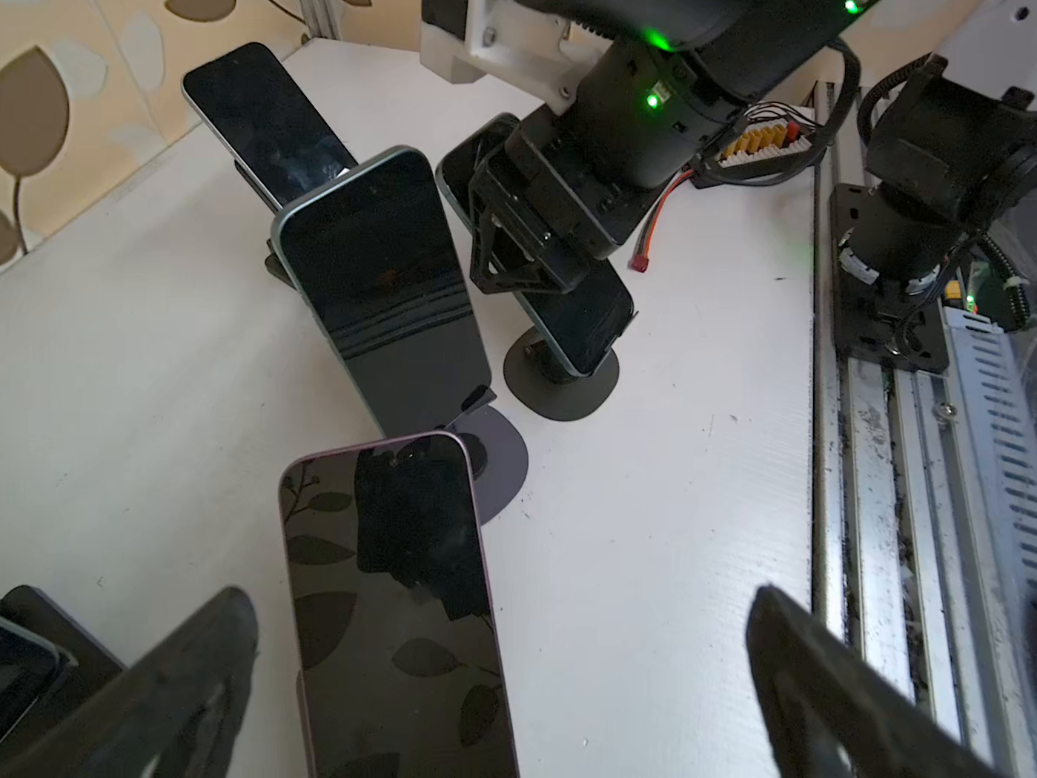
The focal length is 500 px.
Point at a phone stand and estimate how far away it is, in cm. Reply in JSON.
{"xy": [560, 396], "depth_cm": 35.3}
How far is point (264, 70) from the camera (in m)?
0.358
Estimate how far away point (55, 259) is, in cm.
47.4
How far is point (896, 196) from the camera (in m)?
0.360
